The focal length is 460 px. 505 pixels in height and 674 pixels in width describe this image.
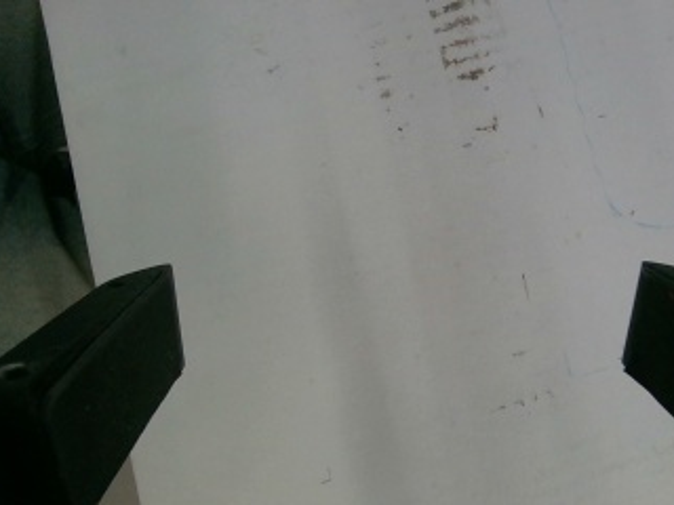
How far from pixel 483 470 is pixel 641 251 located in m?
0.16

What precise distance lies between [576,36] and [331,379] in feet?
0.84

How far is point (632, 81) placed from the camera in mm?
275

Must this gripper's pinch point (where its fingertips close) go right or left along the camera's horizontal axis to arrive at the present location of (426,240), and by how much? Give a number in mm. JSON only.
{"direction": "right", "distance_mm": 38}

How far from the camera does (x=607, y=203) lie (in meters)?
0.27

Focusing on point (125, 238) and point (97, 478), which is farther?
point (125, 238)

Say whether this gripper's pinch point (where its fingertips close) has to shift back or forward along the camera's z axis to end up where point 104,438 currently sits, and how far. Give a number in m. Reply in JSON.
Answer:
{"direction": "back", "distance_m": 0.043}

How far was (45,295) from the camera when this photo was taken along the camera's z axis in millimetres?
349

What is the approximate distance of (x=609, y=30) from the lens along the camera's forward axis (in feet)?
0.91

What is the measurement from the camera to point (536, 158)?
0.882 feet

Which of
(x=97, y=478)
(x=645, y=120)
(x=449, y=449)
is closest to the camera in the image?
(x=97, y=478)

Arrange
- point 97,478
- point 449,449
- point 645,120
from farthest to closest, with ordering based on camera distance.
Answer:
1. point 645,120
2. point 449,449
3. point 97,478

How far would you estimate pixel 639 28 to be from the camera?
10.94 inches

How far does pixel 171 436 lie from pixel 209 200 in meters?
0.13

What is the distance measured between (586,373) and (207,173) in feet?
0.81

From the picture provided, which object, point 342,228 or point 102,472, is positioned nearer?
point 102,472

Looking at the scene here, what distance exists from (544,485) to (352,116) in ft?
0.78

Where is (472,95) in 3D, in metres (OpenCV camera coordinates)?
(0.082, -0.095, 0.271)

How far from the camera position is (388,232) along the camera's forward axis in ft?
0.86

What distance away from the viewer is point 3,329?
33.9 cm

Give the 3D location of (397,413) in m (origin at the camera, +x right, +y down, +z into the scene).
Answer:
(0.034, 0.090, 0.254)

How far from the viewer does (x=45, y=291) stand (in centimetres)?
35.0

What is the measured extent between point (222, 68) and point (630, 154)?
0.25 m

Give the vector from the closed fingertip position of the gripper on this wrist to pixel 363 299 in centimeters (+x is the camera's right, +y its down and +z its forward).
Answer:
(0.1, 2.0, 14.7)

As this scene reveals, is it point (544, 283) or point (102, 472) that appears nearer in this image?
point (102, 472)

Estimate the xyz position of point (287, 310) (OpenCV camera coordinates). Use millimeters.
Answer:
(-27, 32, 258)

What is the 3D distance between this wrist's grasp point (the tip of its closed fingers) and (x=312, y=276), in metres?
0.15
